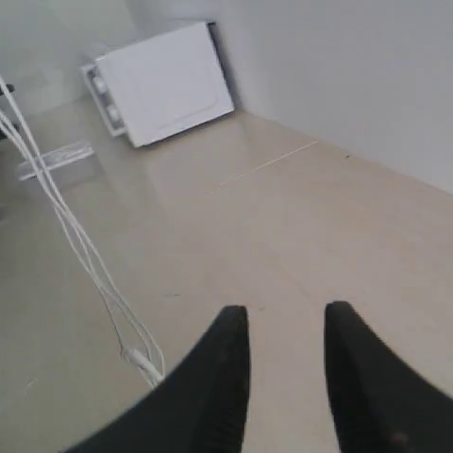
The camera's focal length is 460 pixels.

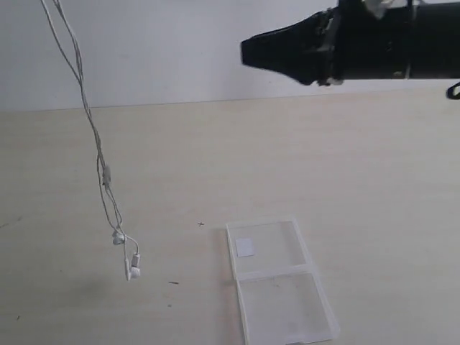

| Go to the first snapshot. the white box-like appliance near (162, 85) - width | 1.0 feet |
